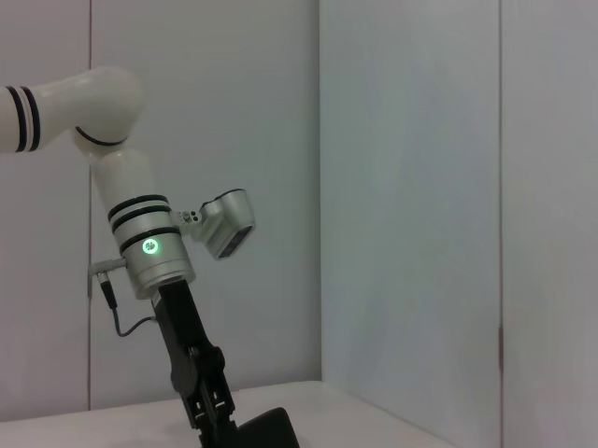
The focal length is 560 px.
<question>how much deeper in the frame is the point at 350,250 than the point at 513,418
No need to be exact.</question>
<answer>around 273 mm</answer>
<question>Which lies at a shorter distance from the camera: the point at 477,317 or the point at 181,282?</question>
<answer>the point at 181,282</answer>
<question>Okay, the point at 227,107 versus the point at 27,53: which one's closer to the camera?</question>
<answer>the point at 27,53</answer>
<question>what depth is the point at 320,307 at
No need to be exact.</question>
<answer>around 983 mm</answer>
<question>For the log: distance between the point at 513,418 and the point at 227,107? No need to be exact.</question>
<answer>around 591 mm</answer>
